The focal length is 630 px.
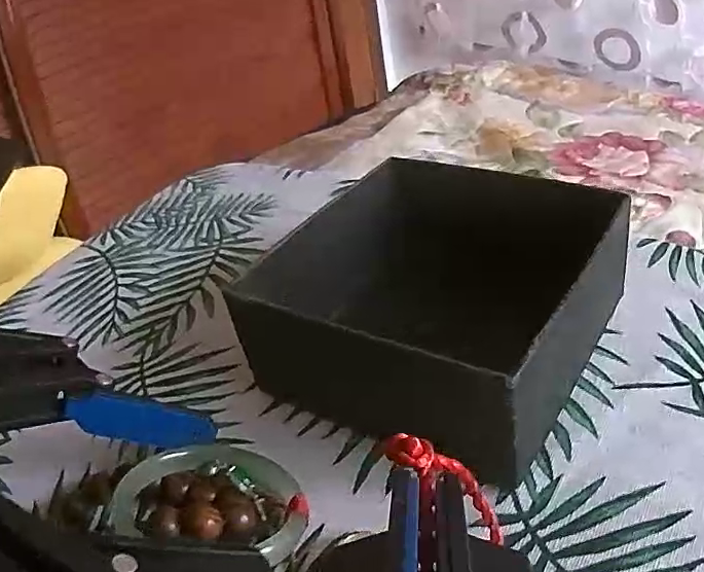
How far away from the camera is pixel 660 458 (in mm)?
207

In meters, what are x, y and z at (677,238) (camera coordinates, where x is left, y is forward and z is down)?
(-0.449, 0.796, -0.073)

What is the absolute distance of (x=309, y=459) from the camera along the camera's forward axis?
0.804ft

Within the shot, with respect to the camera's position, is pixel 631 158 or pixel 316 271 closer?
pixel 316 271

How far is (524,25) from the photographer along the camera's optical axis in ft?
6.522

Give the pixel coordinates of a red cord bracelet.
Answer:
(477, 497)

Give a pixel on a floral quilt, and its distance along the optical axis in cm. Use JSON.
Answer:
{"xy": [688, 168], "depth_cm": 98.6}

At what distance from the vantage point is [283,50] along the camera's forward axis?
1.264m

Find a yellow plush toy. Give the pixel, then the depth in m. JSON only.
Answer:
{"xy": [23, 229], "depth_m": 0.640}

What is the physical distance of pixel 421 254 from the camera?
32.9cm

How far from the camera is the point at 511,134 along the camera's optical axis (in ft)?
3.822

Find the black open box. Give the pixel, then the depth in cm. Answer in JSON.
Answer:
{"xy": [410, 363], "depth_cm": 20.2}

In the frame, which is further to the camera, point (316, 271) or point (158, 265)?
point (158, 265)

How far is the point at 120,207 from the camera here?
1.038 metres

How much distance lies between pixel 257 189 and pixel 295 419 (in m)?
0.242

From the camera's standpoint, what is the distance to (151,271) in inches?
15.77

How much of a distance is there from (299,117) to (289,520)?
1236 mm

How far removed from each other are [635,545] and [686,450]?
0.156 feet

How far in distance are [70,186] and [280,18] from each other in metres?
0.571

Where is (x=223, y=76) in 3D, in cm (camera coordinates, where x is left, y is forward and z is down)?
(25.2, 115.8, -40.2)
